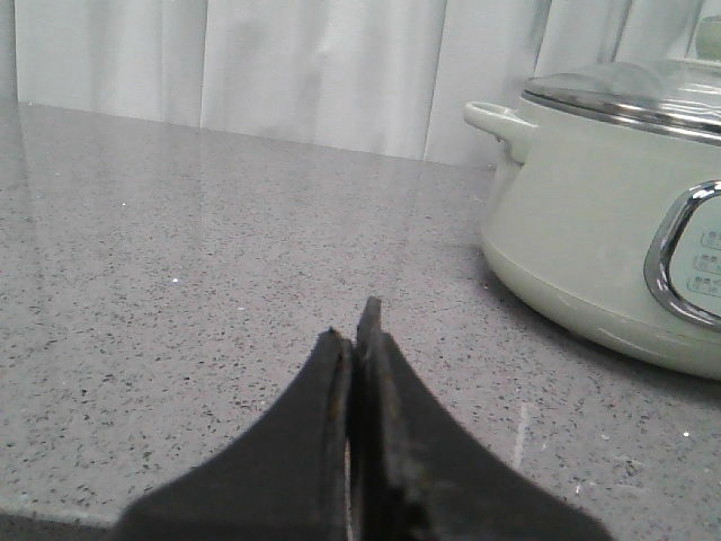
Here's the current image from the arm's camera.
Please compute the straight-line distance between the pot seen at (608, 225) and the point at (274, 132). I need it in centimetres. 55.7 centimeters.
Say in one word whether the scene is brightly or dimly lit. Brightly
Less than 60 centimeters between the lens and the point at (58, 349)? Yes.
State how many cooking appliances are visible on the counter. Just one
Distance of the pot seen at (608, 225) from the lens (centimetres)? 29.2 centimeters.
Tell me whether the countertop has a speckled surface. Yes, the countertop is speckled.
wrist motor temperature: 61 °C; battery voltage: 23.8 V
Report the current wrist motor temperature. The wrist motor temperature is 61 °C.
